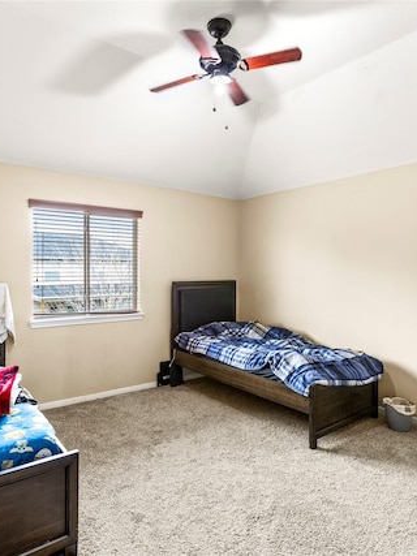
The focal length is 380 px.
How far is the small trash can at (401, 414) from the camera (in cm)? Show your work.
Endpoints: (399, 397), (400, 432)
Real size ≈ 28.2 cm
Size in the image = √((400 − 399)² + (432 − 397)²) = 35 px
Depth = focal length × real size ÷ size in the image = 380 × 28.2 ÷ 35 = 306.2 cm
